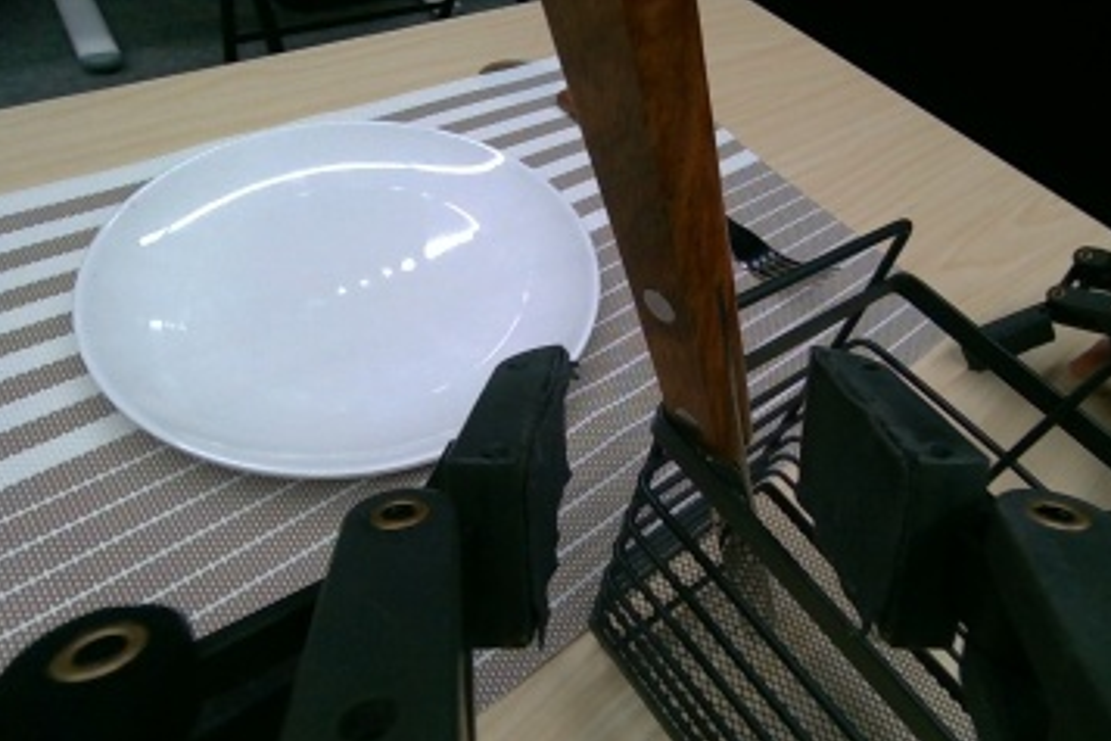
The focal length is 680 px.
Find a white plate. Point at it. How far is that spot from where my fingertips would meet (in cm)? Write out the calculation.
Where the fingertips would meet: pixel (689, 415), depth ~ 11.4 cm
White plate: pixel (322, 275), depth ~ 29.0 cm
Forward = object depth - fingertip depth = 29.0 - 11.4 = 17.6 cm
Right of the fingertips ~ -14.3 cm
Down from the fingertips ~ -4.9 cm
Total distance = sqrt(forward**2 + right**2 + down**2) = sqrt(17.6**2 + (-14.3)**2 + (-4.9)**2) = 23.2 cm
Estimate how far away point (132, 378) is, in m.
0.235
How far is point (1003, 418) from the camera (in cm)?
31.2
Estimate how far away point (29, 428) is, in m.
0.233
